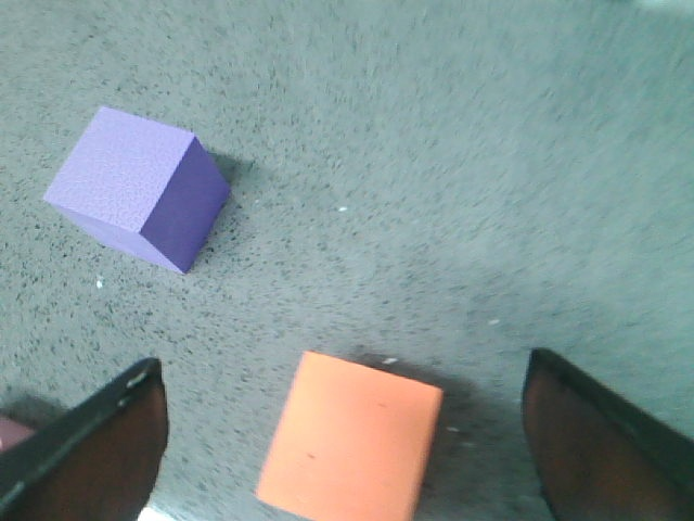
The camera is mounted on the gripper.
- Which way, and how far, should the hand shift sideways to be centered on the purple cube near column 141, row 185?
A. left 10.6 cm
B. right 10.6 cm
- A. left 10.6 cm
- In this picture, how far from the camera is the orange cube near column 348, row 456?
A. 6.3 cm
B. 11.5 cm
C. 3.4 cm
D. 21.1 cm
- D. 21.1 cm
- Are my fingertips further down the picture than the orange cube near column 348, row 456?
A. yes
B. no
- B. no
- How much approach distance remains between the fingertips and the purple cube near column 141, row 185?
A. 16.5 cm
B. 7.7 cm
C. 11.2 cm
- A. 16.5 cm
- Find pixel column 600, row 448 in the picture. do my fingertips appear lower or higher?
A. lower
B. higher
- B. higher
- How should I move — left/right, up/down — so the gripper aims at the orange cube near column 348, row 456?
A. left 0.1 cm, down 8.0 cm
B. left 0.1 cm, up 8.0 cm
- A. left 0.1 cm, down 8.0 cm
